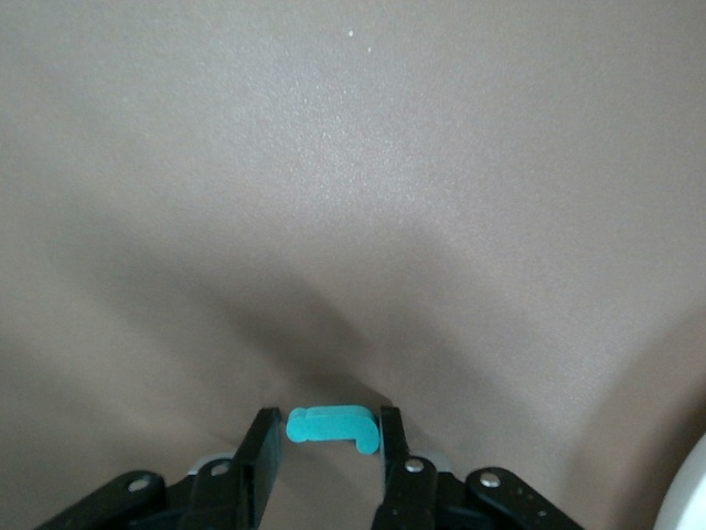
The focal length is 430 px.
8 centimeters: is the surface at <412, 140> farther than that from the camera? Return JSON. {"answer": true}
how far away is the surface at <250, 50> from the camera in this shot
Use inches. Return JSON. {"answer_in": 5.6}
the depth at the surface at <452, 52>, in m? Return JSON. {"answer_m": 0.145}
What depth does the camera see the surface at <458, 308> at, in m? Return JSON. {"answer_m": 0.155}
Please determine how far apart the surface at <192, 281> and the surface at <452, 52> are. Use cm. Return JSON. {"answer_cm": 12.0}
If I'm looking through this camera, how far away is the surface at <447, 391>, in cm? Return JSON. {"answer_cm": 15.8}
